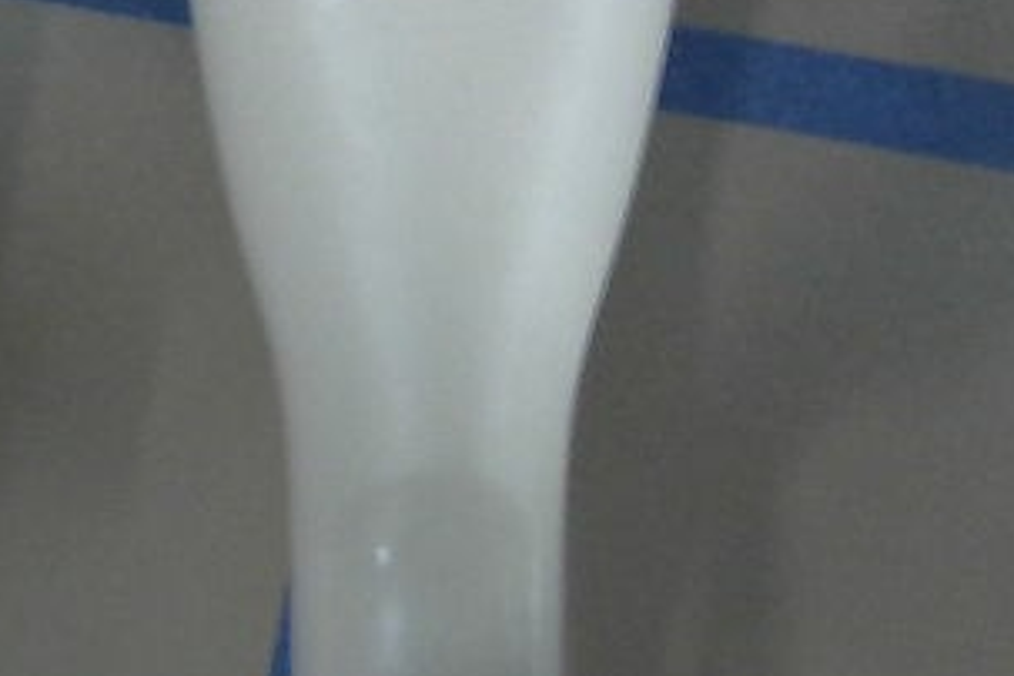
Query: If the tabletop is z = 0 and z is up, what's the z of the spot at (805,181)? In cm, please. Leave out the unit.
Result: 0.0
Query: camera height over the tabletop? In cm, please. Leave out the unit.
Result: 17.0
